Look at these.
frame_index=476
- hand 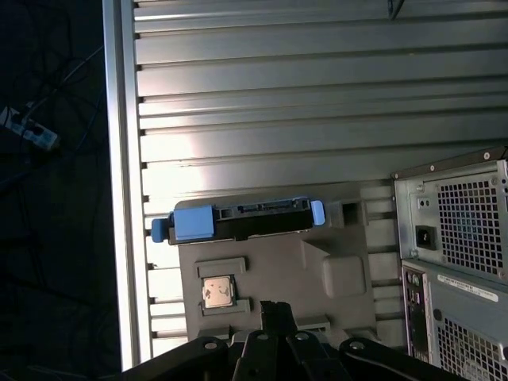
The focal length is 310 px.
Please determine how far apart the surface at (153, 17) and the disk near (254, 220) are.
31.3 centimeters

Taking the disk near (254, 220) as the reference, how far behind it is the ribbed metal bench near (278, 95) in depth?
16.3 centimeters

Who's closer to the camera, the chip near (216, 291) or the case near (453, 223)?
The case

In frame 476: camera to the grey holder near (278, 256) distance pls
36.4 centimeters

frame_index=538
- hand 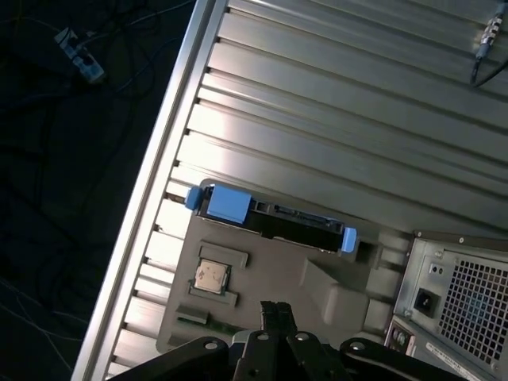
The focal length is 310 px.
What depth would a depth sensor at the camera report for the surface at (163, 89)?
119.9 centimeters

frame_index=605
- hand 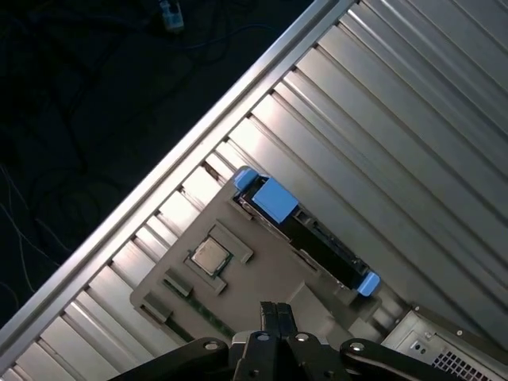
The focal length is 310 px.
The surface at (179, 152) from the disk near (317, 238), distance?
22.0 centimeters

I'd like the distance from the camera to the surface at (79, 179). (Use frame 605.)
118.1 centimeters

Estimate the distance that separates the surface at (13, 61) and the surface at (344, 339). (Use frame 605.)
150.9 centimeters

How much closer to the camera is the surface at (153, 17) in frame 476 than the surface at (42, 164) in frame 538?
78.9 centimeters

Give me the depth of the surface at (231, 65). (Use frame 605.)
120.6 centimeters

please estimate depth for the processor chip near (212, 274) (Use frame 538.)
35.3 centimeters

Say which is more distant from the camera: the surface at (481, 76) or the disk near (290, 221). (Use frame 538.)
The surface at (481, 76)

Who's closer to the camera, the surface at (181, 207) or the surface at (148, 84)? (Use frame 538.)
The surface at (181, 207)

